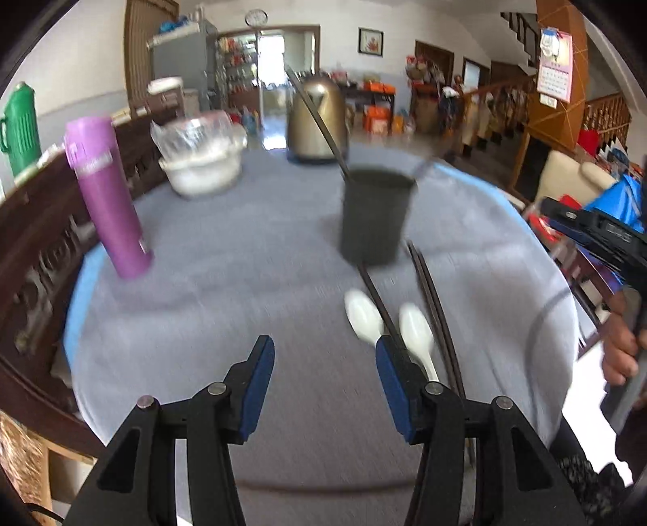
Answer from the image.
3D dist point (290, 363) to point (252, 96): 451 cm
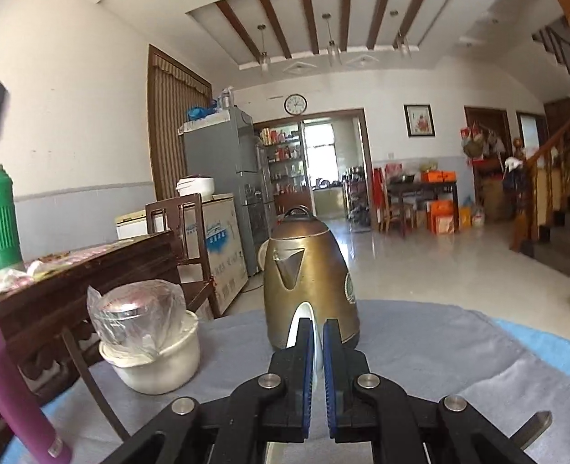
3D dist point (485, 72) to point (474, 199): 237 cm
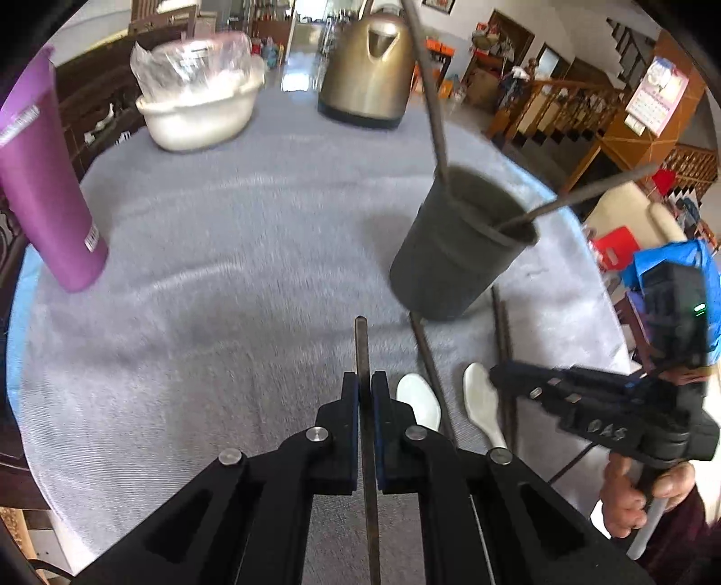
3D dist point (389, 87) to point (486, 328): 37 cm
